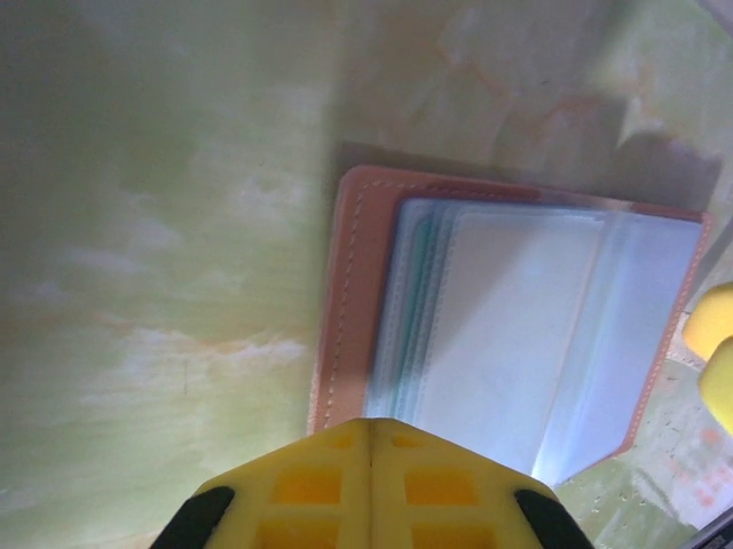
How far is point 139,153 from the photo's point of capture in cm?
6.8

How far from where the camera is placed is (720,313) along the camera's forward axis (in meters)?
0.101

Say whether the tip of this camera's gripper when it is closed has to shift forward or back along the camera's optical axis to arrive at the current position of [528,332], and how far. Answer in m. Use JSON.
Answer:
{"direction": "forward", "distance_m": 0.022}

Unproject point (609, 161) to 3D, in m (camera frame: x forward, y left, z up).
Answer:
(0.134, -0.073, 0.034)

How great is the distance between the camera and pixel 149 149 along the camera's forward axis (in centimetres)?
6.9

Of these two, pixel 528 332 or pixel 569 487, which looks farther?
pixel 569 487

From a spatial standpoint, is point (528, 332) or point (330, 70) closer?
point (330, 70)

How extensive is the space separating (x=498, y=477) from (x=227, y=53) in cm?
7.7

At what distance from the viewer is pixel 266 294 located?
8.7cm

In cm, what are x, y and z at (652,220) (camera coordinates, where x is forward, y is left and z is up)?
(13.7, -8.8, 1.7)

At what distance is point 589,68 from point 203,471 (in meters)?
0.134

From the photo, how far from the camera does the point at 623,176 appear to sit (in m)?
0.141

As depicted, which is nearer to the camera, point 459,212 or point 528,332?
point 459,212

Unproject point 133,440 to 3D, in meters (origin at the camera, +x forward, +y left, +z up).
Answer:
(0.082, 0.043, -0.031)

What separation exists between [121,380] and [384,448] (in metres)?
0.047

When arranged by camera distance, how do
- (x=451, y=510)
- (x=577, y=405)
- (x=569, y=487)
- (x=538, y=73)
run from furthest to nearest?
(x=569, y=487) → (x=577, y=405) → (x=538, y=73) → (x=451, y=510)

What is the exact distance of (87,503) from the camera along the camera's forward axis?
0.081 metres

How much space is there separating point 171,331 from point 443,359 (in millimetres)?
58

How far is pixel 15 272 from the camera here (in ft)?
0.211

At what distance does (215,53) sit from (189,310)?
0.141 ft

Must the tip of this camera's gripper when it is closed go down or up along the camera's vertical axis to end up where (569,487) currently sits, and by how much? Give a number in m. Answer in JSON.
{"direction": "down", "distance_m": 0.064}

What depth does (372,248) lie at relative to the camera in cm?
9.0

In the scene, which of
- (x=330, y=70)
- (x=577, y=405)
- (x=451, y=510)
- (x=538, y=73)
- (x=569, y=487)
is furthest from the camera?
(x=569, y=487)

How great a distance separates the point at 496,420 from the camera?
12.2 centimetres

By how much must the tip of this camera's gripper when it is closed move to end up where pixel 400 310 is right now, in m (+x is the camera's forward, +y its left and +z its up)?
(0.000, -0.006, 0.022)

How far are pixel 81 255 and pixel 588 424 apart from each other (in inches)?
6.27

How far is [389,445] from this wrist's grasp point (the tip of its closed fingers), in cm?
1.8
